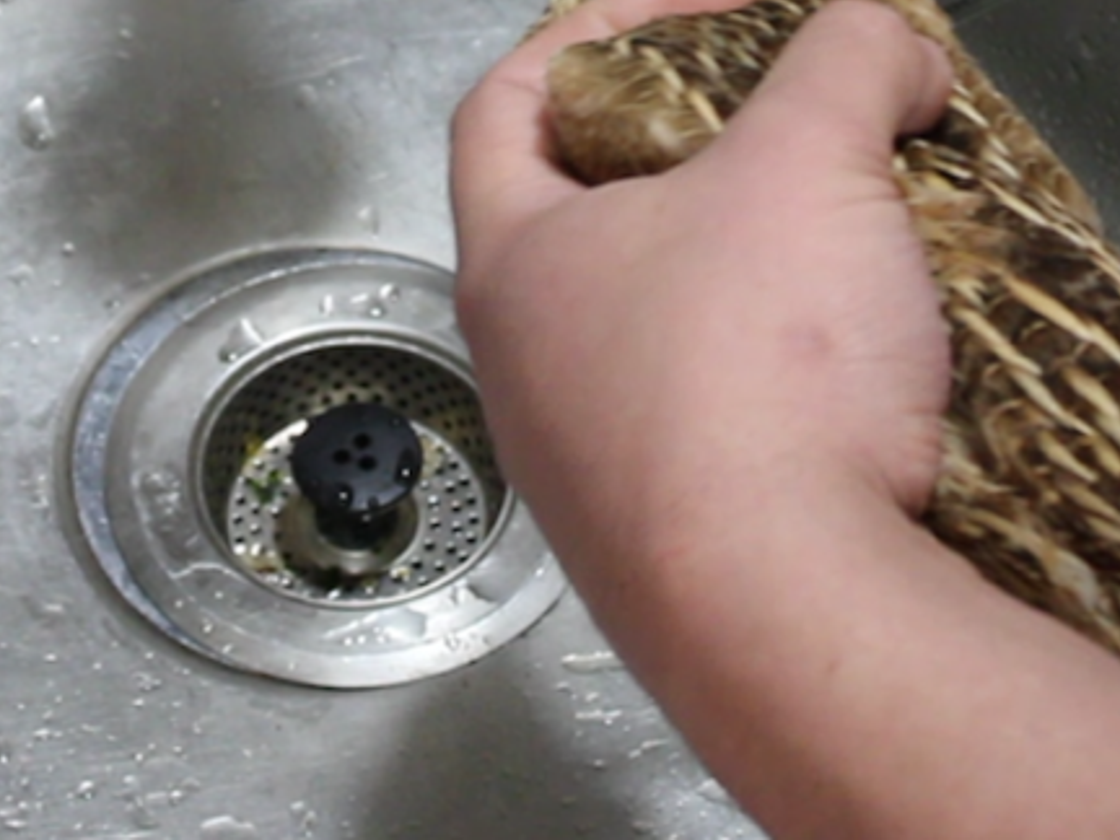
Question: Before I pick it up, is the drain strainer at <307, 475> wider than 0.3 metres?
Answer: no

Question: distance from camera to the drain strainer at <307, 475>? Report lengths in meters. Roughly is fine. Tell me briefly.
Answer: The drain strainer at <307, 475> sits about 0.78 metres away.

